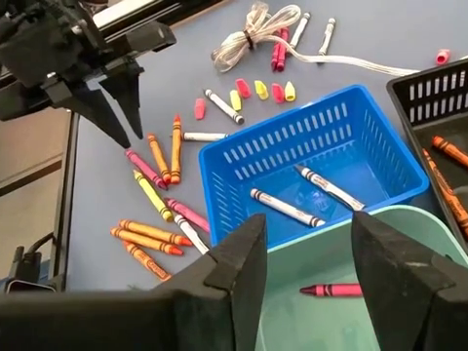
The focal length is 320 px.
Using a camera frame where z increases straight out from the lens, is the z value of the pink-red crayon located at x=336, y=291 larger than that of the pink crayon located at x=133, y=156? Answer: no
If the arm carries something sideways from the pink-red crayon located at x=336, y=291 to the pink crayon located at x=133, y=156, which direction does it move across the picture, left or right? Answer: left
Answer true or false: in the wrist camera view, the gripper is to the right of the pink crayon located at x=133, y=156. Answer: true
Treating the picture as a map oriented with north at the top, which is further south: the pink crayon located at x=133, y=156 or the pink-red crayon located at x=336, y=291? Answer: the pink-red crayon
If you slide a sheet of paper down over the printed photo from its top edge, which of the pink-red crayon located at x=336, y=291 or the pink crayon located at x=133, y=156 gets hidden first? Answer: the pink crayon
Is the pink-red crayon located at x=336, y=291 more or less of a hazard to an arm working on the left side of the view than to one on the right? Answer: less
